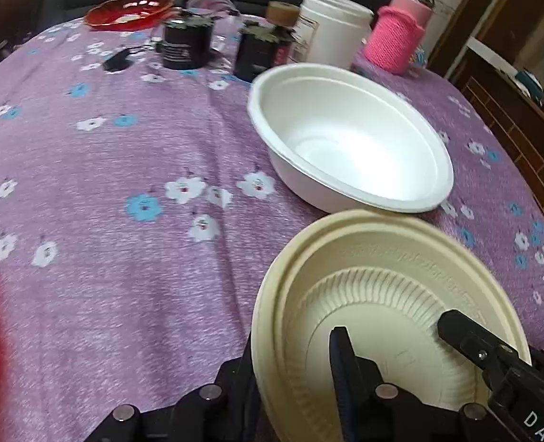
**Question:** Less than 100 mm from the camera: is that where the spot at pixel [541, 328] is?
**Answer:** No.

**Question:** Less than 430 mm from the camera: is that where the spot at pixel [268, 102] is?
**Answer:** Yes.

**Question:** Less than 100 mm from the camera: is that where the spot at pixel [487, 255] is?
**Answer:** No.

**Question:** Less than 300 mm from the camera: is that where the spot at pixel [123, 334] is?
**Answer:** Yes.

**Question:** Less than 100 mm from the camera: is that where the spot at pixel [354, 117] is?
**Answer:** No.

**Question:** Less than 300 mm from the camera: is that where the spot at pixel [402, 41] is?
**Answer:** No.

